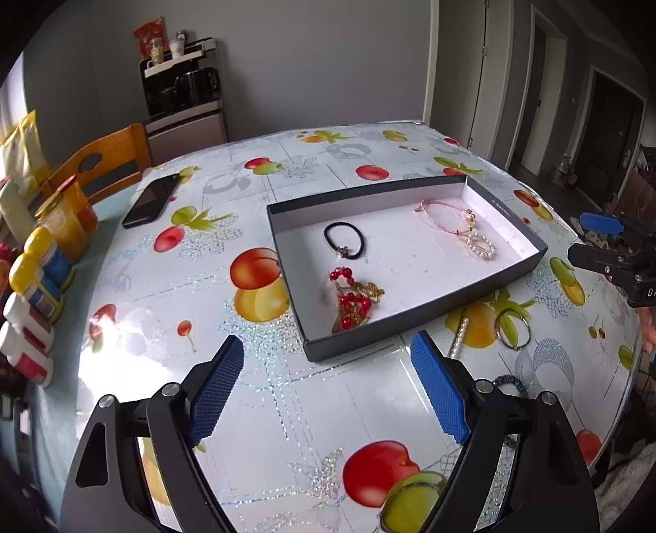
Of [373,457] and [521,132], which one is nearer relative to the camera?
[373,457]

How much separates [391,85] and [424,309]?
162.0 centimetres

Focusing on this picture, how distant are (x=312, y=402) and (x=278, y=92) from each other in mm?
1436

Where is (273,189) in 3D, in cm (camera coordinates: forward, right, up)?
(37.0, -8.5, 12.6)

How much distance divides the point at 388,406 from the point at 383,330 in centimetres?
5.9

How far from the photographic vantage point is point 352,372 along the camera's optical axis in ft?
0.608

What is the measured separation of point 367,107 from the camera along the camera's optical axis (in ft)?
4.317

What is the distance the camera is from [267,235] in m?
0.297

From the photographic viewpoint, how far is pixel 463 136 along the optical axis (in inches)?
77.51

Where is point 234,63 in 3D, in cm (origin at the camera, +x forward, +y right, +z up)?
(89.3, -48.0, 106.0)

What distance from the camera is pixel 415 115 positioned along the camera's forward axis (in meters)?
1.433

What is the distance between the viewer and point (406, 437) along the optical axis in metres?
0.148

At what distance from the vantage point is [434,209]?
32.2 centimetres

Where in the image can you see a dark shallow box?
(414,328)

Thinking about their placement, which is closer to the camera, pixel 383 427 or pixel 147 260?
pixel 383 427

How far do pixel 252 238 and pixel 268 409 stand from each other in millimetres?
198

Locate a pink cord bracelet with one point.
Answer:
(445,213)

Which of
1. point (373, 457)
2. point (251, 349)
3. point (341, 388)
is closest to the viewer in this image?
point (373, 457)

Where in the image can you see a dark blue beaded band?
[511,381]

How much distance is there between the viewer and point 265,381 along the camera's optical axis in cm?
18.1

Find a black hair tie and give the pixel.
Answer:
(344, 240)

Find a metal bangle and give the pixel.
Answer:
(512, 330)

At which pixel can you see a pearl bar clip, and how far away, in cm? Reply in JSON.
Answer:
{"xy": [458, 338], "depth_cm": 19.5}
